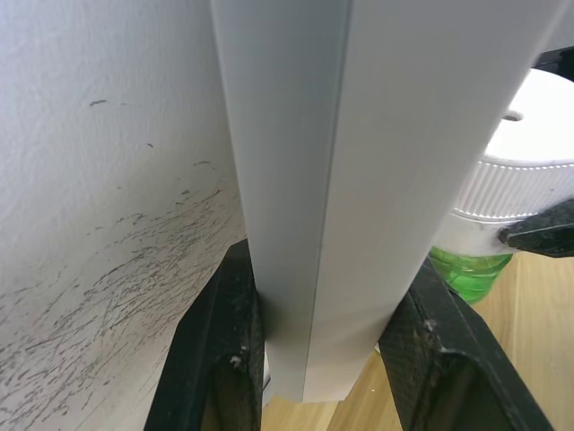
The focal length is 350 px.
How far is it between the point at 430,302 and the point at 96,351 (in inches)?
4.32

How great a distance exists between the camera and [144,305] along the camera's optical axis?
0.129 metres

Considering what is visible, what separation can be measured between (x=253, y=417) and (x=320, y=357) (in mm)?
20

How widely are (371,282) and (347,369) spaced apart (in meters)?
0.039

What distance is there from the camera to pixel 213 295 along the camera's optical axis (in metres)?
0.066

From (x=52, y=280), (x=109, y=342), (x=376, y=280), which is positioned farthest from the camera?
(x=109, y=342)

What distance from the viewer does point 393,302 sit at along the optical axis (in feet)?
0.214

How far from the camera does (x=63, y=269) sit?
9.4cm

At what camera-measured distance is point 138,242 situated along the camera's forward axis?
113 mm

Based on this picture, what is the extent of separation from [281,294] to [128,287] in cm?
7.5

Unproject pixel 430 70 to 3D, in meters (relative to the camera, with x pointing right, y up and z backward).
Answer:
(0.016, 0.016, -0.040)

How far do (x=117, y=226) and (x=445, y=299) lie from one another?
3.51 inches

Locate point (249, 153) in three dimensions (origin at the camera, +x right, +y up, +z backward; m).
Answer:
(-0.005, 0.008, -0.050)

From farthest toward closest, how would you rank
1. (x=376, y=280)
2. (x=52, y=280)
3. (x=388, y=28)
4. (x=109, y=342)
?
(x=109, y=342), (x=52, y=280), (x=376, y=280), (x=388, y=28)

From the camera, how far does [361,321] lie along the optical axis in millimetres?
69

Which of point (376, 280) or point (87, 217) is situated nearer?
point (376, 280)

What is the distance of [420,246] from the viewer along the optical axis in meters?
0.056

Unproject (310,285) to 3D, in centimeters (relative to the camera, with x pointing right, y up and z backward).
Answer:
(0.4, -1.3, -6.1)

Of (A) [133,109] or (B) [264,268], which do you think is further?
(A) [133,109]

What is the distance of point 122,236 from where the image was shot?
10.7cm

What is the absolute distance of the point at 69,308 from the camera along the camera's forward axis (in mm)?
101

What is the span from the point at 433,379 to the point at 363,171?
0.123 feet

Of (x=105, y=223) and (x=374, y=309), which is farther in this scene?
(x=105, y=223)
